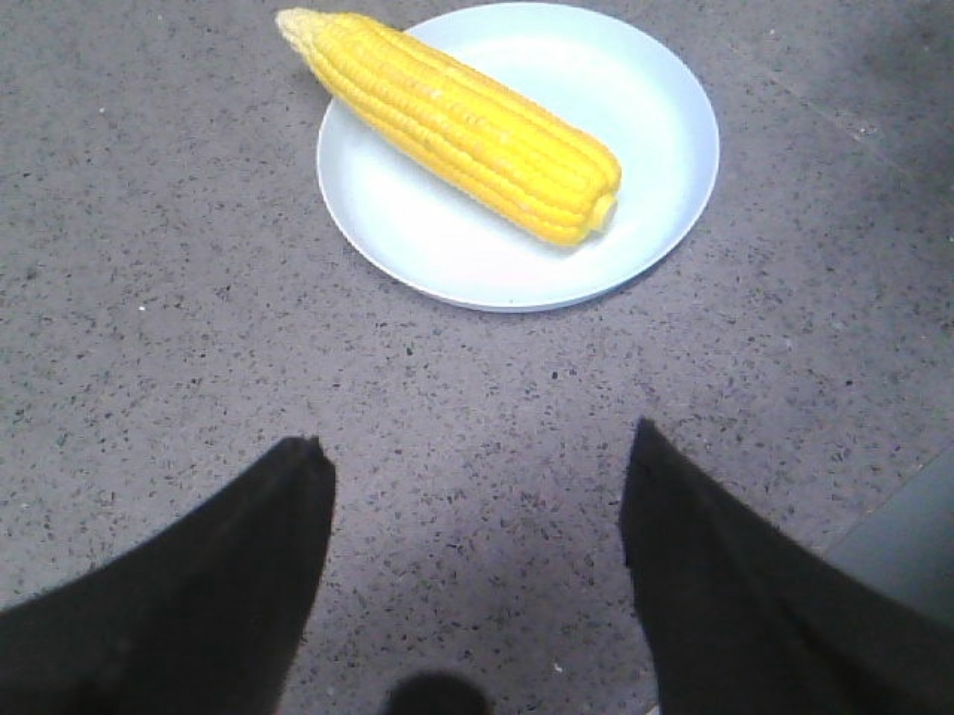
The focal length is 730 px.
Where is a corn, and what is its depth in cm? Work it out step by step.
Location: (492, 142)
Edge pixels: (416, 160), (470, 69)
Apparent size = sqrt((470 - 416)^2 + (160 - 69)^2) = 106 px
True size: about 4.5 cm
Depth = focal length * true size / apparent size = 730 * 4.5 / 106 = 31.0 cm
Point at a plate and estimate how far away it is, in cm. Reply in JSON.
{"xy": [577, 60], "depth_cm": 37.9}
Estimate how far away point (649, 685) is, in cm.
24.2
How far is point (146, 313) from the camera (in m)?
0.326
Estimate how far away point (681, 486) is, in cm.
10.0
